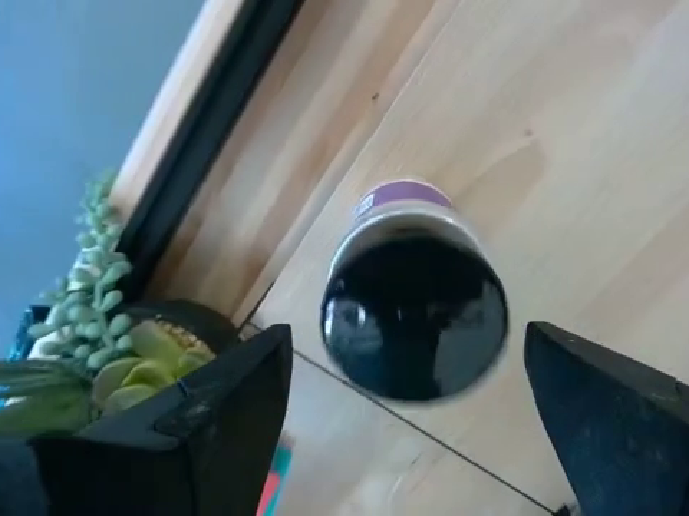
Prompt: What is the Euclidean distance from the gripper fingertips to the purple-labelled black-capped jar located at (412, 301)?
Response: Looks like 12 mm.

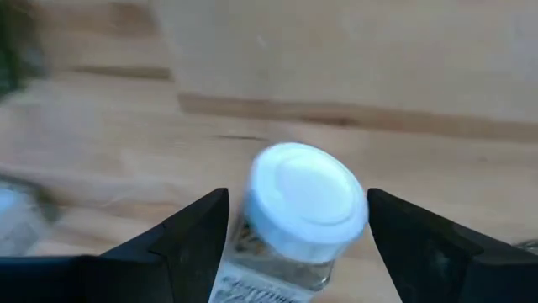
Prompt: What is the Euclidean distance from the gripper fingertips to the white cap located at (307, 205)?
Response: Looks like 13 mm.

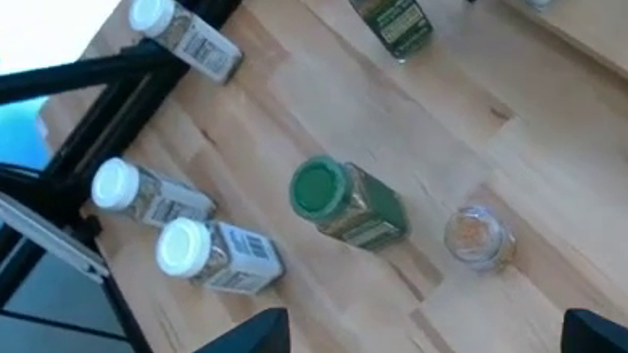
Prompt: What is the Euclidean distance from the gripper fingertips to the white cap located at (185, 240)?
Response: Looks like 331 mm.

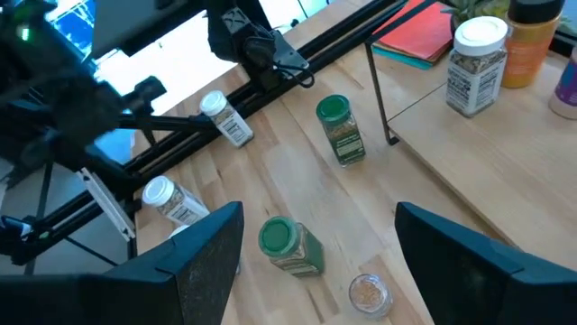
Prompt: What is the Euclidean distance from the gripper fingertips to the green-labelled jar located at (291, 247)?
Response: Looks like 198 mm.

